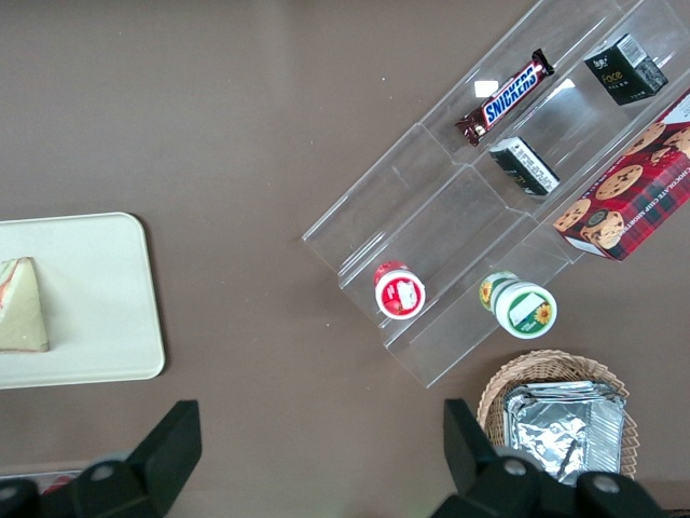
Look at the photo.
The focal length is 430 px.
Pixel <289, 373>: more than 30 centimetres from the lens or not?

yes

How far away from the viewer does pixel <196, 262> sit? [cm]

61.7

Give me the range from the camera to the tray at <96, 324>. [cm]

63.8

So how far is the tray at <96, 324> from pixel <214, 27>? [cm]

45.3

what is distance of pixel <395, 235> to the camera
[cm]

60.3

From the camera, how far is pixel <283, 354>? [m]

0.636

